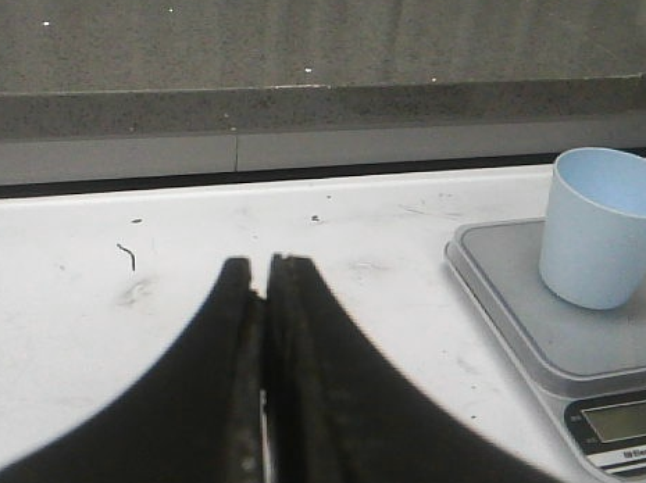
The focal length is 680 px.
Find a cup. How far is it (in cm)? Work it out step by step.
Position in the image: (586, 231)
Edge pixels: (600, 308), (625, 153)
Span in pixels = sqrt((625 - 600)^2 + (308 - 153)^2) = 157 px
Real span ≈ 9.9 cm
Depth = focal length * real span / span in pixels = 680 * 9.9 / 157 = 42.9 cm
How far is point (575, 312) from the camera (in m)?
0.428
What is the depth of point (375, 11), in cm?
74.3
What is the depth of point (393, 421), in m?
0.070
